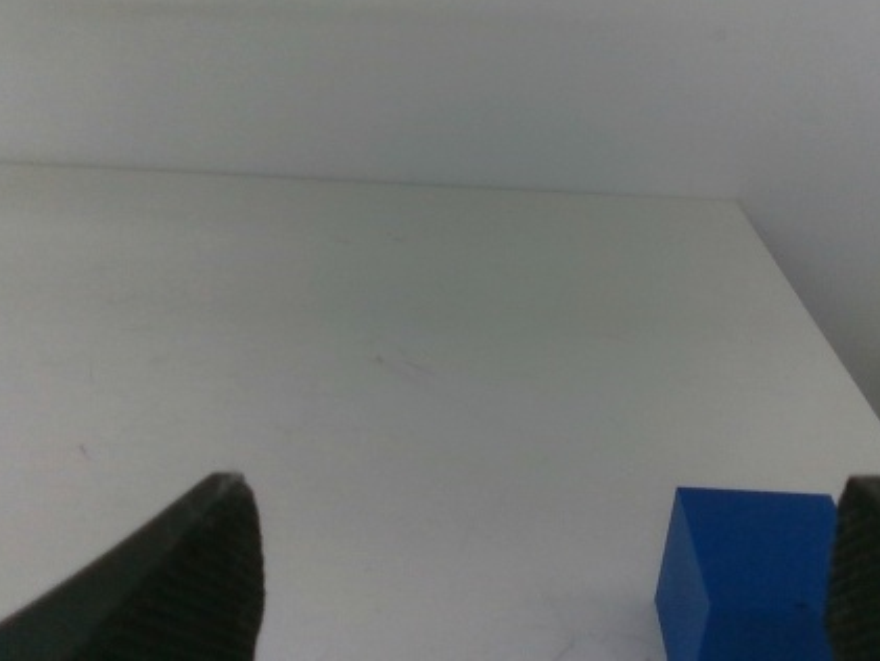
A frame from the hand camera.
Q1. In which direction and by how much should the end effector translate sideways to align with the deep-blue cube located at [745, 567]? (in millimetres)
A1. Looks like 61 mm to the right.

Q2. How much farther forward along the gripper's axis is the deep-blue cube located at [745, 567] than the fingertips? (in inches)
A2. 4.9 in or so.

